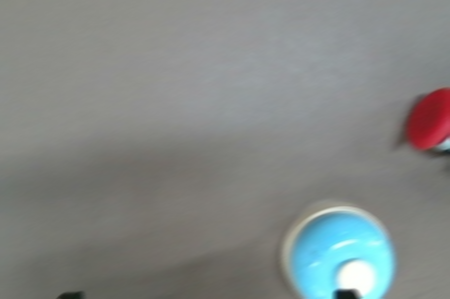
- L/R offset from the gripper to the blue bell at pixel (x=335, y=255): 65 millimetres right
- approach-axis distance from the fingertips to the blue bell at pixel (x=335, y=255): 64 millimetres
